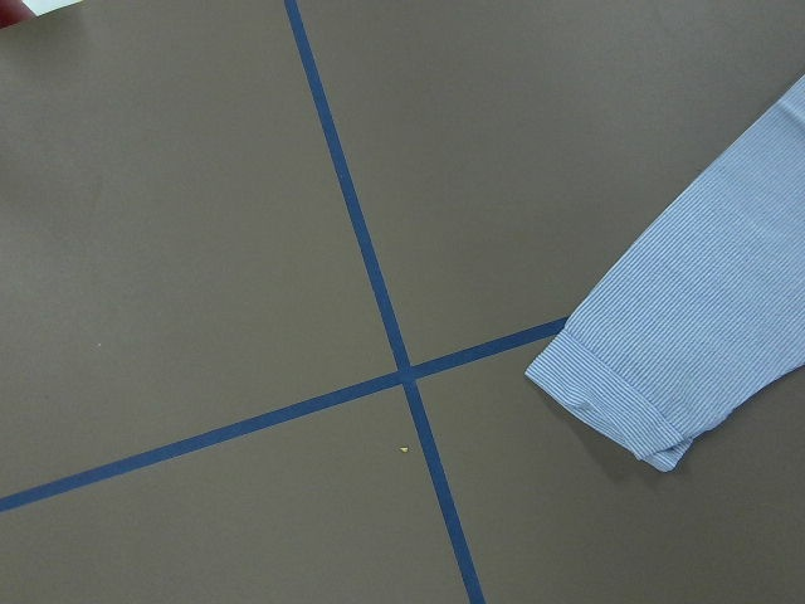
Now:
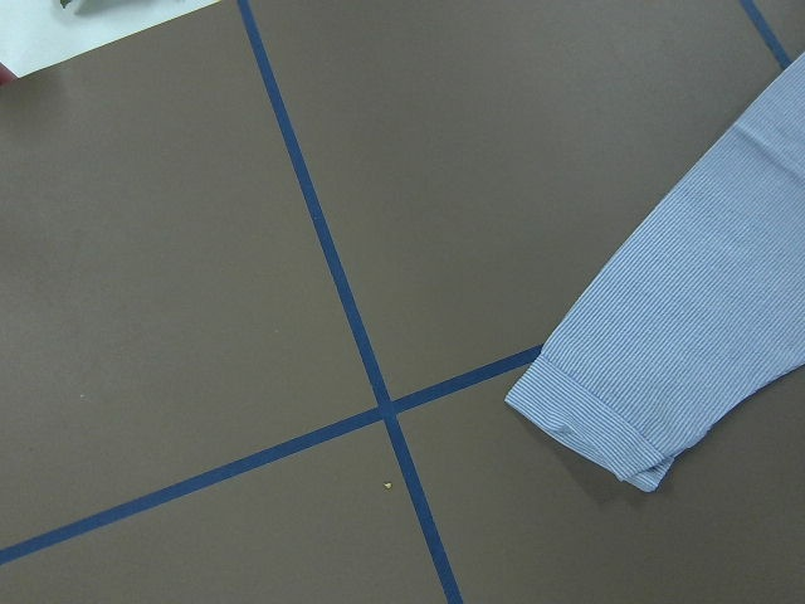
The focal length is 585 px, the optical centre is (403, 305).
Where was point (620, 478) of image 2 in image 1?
[638, 457]
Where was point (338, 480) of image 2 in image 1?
[354, 442]
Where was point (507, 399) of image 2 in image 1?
[527, 372]
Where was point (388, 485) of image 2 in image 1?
[404, 449]
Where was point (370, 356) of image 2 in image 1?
[391, 321]
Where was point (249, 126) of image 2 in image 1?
[276, 78]
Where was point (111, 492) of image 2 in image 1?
[126, 443]
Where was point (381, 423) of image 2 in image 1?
[400, 387]
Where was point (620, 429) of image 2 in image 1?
[641, 408]
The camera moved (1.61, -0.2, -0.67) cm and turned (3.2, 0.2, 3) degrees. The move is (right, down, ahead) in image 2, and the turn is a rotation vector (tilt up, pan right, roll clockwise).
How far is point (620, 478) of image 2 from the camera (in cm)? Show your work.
Same point in image 1: (638, 457)
Lens distortion: small
With the camera's turn undone = (638, 457) rotated by (-3.2, -0.2, -3) degrees = (648, 479)
Shift in x = 648 - 620 = 28 px
Pixels from centre = 648 - 403 = 245 px
Depth = (focal length * move right - pixels from centre * move ahead) / shift = (585 * 1.61 - 245 * (-0.67)) / 28 = (941.85 - (-164.15)) / 28 = 1106 / 28 = 39.5 cm
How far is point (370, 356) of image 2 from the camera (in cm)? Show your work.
Same point in image 1: (391, 321)
Lens distortion: small
With the camera's turn undone = (391, 321) rotated by (-3.2, -0.2, -3) degrees = (391, 354)
Shift in x = 391 - 370 = 21 px
Pixels from centre = 391 - 403 = -12 px
Depth = (focal length * move right - pixels from centre * move ahead) / shift = (585 * 1.61 - (-12) * (-0.67)) / 21 = (941.85 - 8.04) / 21 = 933.81 / 21 = 44.5 cm
